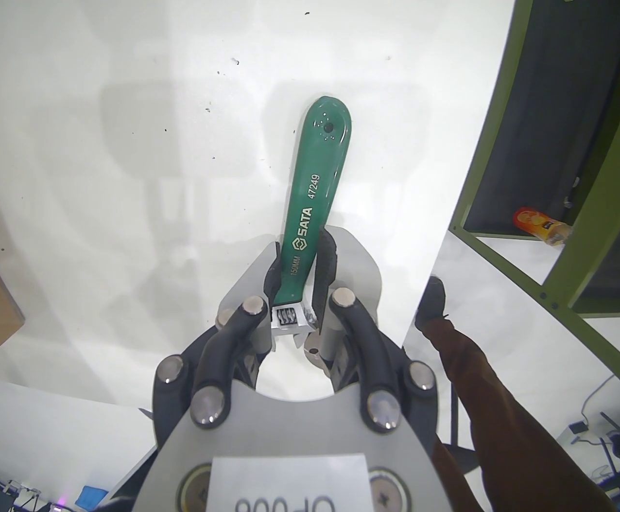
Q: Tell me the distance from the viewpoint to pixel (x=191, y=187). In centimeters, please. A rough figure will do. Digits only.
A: 12
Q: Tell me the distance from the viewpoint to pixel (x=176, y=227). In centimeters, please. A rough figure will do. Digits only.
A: 13
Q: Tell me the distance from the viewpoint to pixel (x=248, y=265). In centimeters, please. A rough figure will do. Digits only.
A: 14
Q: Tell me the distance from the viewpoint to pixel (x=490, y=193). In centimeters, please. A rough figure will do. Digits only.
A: 60
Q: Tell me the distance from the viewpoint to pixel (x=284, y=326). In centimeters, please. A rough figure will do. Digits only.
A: 13
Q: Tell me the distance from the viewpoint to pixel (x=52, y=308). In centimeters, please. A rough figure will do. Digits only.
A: 16
